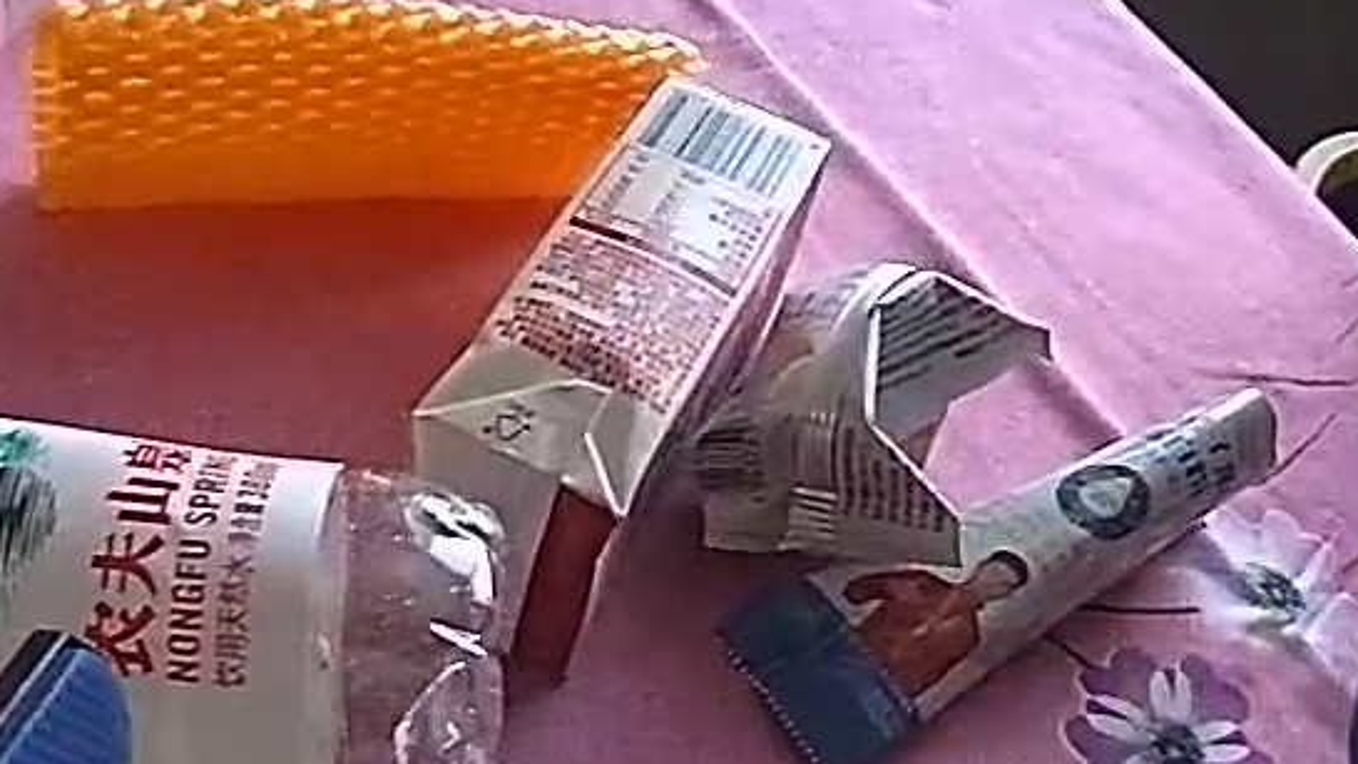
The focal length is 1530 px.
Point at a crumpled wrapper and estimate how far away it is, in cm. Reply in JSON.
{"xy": [851, 396], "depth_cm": 28.0}
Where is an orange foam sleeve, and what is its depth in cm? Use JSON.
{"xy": [329, 98], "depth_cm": 30.0}
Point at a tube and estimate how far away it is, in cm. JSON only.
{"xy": [1001, 571], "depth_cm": 28.0}
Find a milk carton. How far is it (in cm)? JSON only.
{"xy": [628, 322], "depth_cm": 25.6}
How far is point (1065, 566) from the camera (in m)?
0.28
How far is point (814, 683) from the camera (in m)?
0.27
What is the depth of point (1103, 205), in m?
0.42
